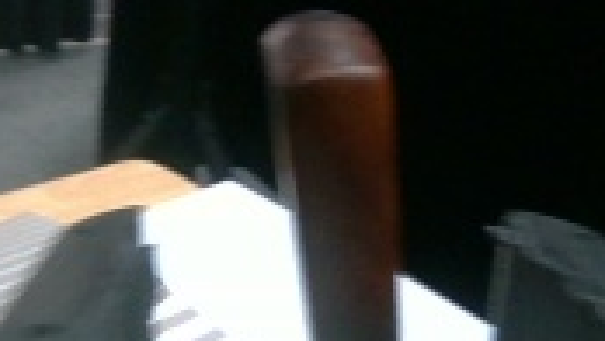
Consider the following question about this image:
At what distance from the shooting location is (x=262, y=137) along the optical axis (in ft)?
4.907

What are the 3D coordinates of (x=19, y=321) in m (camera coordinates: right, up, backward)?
(-0.027, -0.014, -0.070)

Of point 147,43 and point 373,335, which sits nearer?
point 373,335

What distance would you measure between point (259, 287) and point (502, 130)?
73.2 centimetres

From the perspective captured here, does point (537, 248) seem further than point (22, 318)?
Yes

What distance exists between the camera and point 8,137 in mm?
1952

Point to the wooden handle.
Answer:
[335, 259]

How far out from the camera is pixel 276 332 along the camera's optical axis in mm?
448

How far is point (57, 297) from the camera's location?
0.246 feet

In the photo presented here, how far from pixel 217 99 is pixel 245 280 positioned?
1.094 meters

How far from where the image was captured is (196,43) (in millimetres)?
1496

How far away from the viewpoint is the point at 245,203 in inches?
23.11

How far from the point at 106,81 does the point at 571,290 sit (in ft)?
5.105

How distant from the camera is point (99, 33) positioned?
8.847 feet

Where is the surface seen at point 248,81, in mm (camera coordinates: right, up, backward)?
(-107, 170, -1490)

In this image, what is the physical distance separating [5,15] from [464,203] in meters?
1.738

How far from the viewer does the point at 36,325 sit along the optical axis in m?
0.069

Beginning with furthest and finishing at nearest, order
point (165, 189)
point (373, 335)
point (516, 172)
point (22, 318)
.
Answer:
1. point (516, 172)
2. point (165, 189)
3. point (373, 335)
4. point (22, 318)
